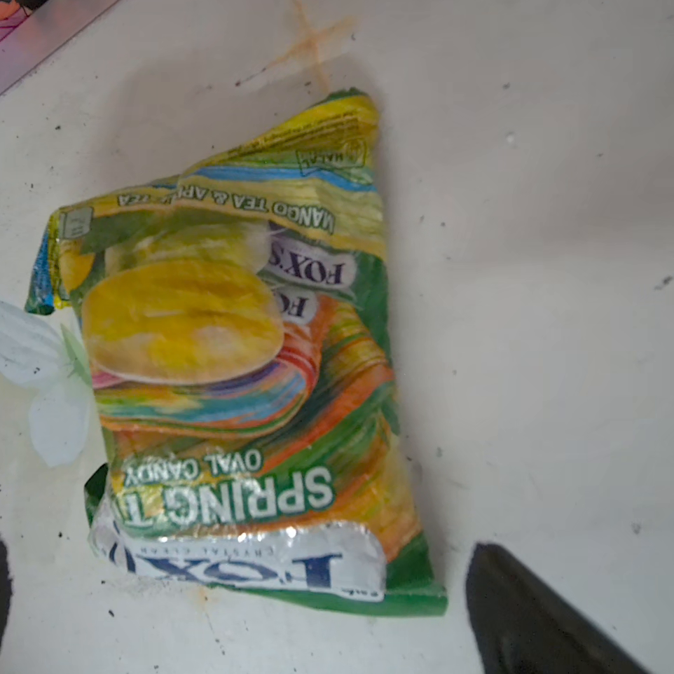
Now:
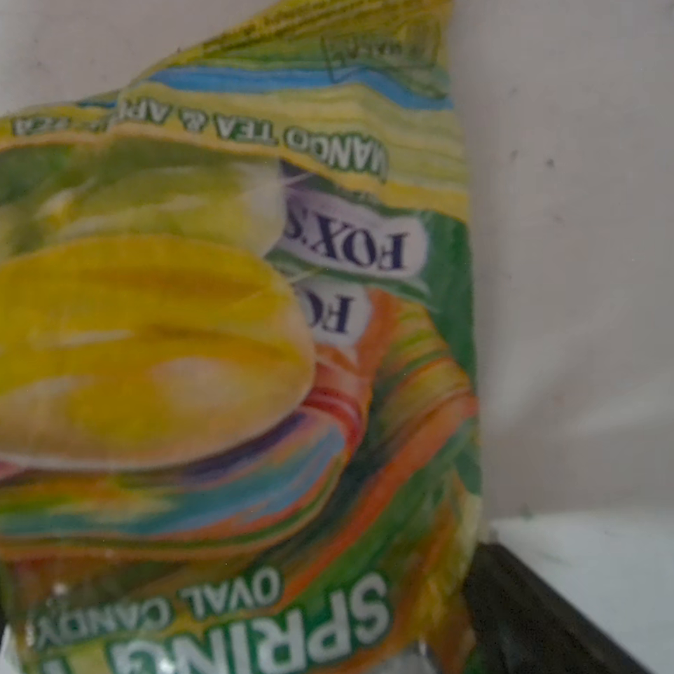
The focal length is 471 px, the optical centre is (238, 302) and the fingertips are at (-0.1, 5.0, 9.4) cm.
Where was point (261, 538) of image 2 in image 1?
[251, 431]
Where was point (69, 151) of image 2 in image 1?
[151, 215]
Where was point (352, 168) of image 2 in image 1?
[312, 225]
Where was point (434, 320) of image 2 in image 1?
[359, 314]
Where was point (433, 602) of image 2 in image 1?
[377, 503]
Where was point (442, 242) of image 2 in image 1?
[365, 269]
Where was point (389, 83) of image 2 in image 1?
[335, 176]
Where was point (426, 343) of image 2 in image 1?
[354, 327]
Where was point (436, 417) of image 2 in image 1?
[365, 376]
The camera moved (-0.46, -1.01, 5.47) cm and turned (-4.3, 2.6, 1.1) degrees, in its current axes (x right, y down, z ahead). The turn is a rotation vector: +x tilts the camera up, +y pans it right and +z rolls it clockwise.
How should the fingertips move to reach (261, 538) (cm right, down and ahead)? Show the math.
In image 1: (251, 431)
Lens distortion: small
Without the rotation = (251, 431) rotated by (4.3, -2.6, -1.1) degrees = (232, 394)
Parallax in y = 394 − 538 = -144 px
Pixels from centre = 394 − 302 = 92 px
Depth = (focal length × move down − pixels from centre × move ahead) / parallax = (471 × (-1.01) − 92 × 5.47) / (-144) = (-475.71 − 503.24) / (-144) = -978.95 / (-144) = 6.8 cm
Right of the camera ≈ 0.3 cm
Down from the camera ≈ 3.2 cm
Offset = (right, down, depth) − fingertips = (0.3, 3.2, 6.8) − (-0.1, 5.0, 9.4) = (0.4, -1.8, -2.6) cm
Between the fingers? no
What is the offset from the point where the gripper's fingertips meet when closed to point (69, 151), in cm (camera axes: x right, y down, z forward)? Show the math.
In image 1: (151, 215)
Lens distortion: small
Without the rotation = (151, 215) rotated by (4.3, -2.6, -1.1) degrees = (125, 179)
Parallax in x = 125 − 69 = 56 px
Pixels from centre = 125 − 238 = -113 px
Depth = (focal length × move right − pixels from centre × move ahead) / parallax = (471 × (-0.46) − (-113) × 5.47) / 56 = (-216.66 − (-618.11)) / 56 = 401.45 / 56 = 7.2 cm
Right of the camera = (x − centre x) × depth / focal length = (69 − 238) × 7.2 / 471 = -2.6 cm
Down from the camera = (y − centre y) × depth / focal length = (151 − 302) × 7.2 / 471 = -2.3 cm
Offset = (right, down, depth) − fingertips = (-2.6, -2.3, 7.2) − (-0.1, 5.0, 9.4) = (-2.5, -7.3, -2.2) cm
Between the fingers? no
